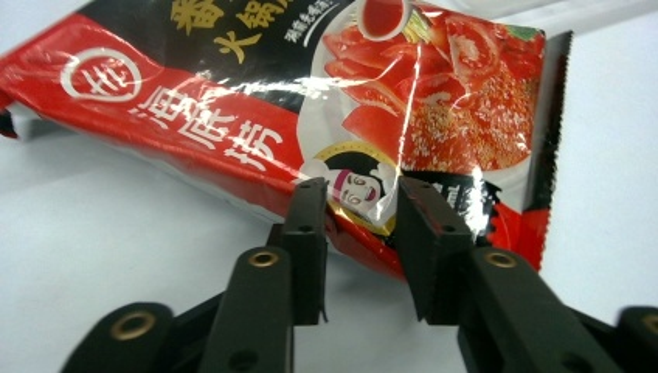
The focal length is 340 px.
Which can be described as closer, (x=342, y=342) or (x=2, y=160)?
(x=342, y=342)

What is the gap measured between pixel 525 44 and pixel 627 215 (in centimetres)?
9.5

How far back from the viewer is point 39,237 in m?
0.147

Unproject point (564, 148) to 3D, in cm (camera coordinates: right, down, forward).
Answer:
(11.9, -2.0, 17.0)

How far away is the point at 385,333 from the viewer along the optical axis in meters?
0.125

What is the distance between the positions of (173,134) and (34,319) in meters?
0.091

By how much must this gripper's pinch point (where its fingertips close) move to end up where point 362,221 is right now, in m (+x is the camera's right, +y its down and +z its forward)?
(0.002, 0.005, 0.004)

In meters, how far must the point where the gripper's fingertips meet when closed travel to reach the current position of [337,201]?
0.009

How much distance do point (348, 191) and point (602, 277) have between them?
115 mm

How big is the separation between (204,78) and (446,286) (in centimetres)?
13.8

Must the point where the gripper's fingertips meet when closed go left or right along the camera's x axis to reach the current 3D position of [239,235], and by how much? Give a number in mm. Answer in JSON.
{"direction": "left", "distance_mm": 50}

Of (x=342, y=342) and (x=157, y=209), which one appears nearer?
(x=342, y=342)

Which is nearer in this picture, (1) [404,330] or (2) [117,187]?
(1) [404,330]

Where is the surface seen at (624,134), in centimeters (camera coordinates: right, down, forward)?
(15.7, -2.8, 17.7)

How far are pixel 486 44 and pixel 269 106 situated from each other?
0.113 metres

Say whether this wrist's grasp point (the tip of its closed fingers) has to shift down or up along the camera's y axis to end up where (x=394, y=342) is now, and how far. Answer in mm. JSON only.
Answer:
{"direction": "down", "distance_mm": 50}

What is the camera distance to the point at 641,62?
0.668 ft

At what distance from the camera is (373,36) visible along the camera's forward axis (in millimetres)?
165

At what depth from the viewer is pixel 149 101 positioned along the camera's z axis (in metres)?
0.151

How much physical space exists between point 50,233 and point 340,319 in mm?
132

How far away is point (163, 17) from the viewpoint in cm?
17.2

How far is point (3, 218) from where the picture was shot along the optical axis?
14.9 cm

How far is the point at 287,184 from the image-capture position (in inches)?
4.78

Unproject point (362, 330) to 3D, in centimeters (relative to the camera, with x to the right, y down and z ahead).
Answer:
(1.2, 5.3, 12.4)

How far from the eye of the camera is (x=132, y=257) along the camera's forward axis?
0.146 meters
